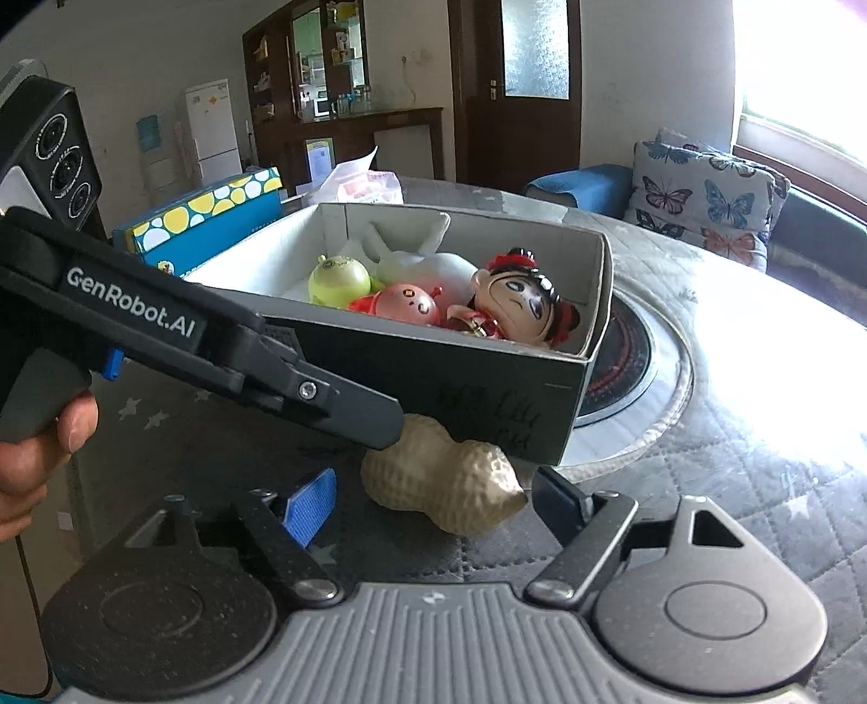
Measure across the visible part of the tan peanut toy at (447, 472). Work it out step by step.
Real span ≈ 3.4 cm
Edges: (429, 517), (461, 442)
Span in pixels = √((461 − 429)² + (517 − 442)²) = 82 px
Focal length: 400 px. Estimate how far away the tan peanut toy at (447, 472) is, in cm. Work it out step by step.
Depth = focal length × real span / span in pixels = 400 × 3.4 / 82 = 16.6 cm
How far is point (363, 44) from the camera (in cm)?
221.3
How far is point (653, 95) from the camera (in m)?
1.316
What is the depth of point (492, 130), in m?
2.213
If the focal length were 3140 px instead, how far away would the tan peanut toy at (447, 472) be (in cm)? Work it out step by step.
Depth = focal length × real span / span in pixels = 3140 × 3.4 / 82 = 130.2 cm
